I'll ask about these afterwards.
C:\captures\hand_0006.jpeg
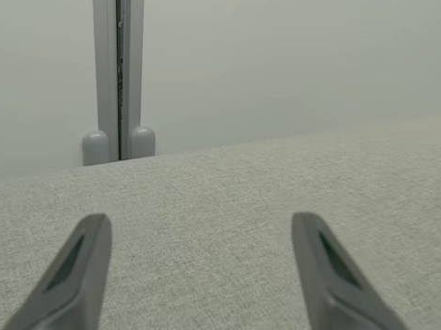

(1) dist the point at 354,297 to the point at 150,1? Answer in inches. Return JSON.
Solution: {"answer_in": 23.9}
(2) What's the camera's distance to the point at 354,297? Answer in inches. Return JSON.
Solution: {"answer_in": 3.1}
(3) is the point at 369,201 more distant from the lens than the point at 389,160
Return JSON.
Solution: {"answer": false}
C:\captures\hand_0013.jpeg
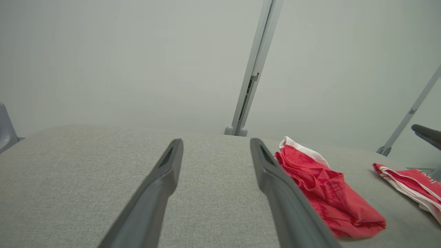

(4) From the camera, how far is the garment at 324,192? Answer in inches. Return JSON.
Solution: {"answer_in": 9.3}
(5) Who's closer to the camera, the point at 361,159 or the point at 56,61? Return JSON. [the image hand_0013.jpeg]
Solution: {"answer": "point at 361,159"}
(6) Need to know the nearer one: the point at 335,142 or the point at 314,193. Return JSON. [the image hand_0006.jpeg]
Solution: {"answer": "point at 314,193"}
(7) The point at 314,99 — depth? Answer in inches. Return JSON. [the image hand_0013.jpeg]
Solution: {"answer_in": 32.0}
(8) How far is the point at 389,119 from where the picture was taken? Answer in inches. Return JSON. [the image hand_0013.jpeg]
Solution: {"answer_in": 36.9}
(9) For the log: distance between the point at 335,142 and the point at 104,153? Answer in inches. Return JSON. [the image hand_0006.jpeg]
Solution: {"answer_in": 15.0}
